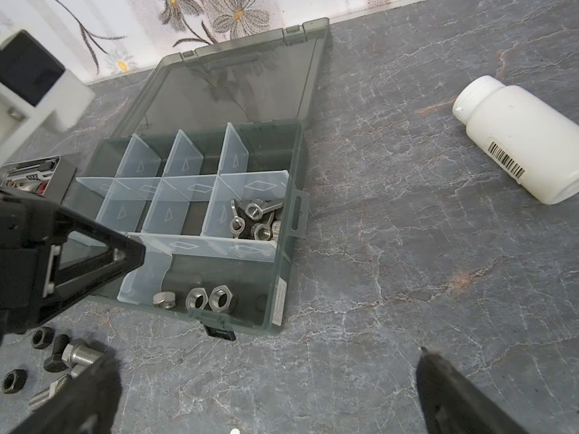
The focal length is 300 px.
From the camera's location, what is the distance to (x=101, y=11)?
48.9 cm

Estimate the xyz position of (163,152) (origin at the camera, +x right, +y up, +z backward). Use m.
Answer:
(-0.174, 0.084, -0.396)

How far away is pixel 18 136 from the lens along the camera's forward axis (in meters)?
0.15

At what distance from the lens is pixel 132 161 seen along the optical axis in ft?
1.19

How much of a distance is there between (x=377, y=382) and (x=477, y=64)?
311 mm

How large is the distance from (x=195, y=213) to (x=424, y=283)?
0.25 metres

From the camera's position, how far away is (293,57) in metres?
0.42

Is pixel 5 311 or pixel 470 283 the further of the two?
pixel 470 283

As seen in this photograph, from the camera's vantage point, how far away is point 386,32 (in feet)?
1.27

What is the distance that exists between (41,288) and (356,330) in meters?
0.22

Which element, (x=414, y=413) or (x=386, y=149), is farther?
(x=386, y=149)

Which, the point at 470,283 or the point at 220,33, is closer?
the point at 470,283

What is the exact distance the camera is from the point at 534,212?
0.845 ft

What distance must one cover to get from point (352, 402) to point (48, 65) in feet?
0.95

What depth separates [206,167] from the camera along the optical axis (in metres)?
0.38

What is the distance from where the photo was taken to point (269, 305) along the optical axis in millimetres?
237

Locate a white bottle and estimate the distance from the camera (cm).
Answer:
(527,143), 23.9 cm

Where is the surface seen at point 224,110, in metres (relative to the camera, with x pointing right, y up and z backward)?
(-0.094, 0.142, -0.416)
